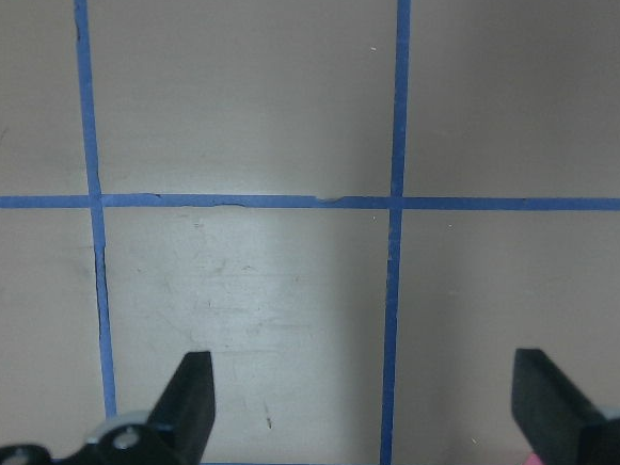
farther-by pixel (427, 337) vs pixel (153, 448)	31.4 cm
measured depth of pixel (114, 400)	43.1 cm
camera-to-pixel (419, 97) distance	37.6 cm
